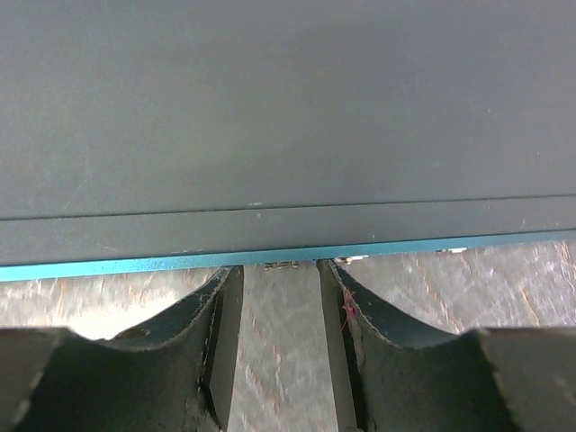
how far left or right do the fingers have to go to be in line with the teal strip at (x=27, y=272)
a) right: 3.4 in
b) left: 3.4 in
b
